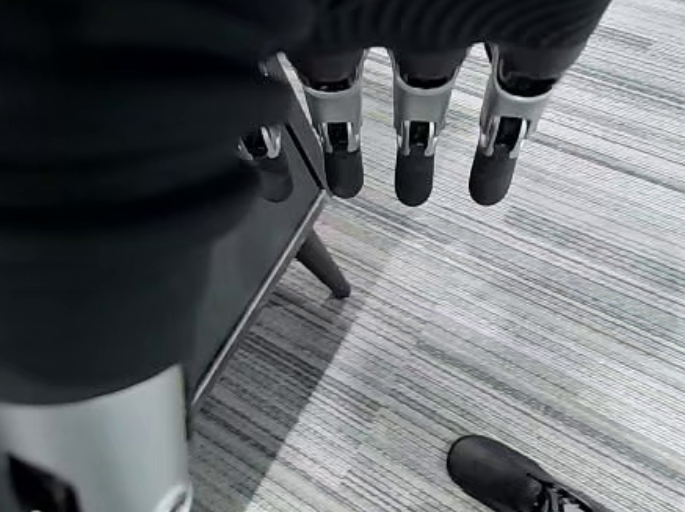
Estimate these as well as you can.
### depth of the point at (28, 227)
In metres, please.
The depth is 0.061 m.

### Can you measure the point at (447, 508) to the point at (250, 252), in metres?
Roughly 0.363 m.

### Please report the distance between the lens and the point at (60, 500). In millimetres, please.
I'd estimate 79 mm.

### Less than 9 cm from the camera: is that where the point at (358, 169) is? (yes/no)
no

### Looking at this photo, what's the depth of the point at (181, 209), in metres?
Approximately 0.070 m.

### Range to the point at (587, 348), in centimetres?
About 55.0 cm from the camera.

